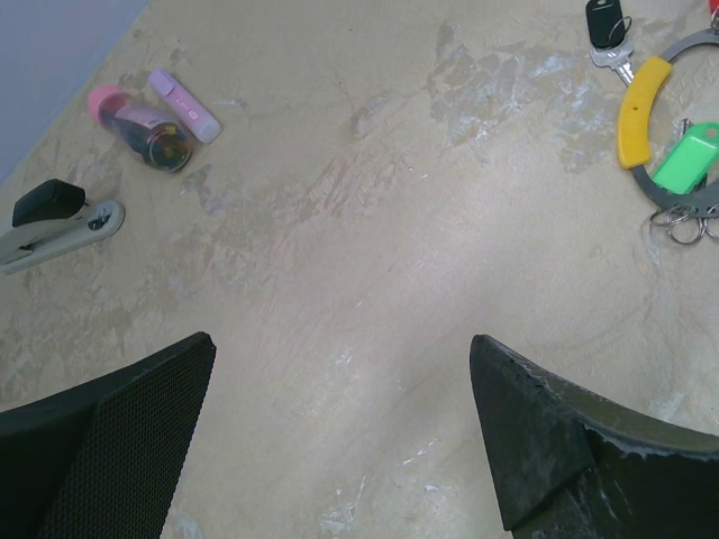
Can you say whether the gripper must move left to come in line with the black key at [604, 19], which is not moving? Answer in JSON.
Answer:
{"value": false}
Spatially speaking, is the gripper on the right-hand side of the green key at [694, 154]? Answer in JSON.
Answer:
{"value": false}
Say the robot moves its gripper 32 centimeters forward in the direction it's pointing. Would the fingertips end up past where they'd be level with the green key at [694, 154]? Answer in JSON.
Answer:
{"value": true}
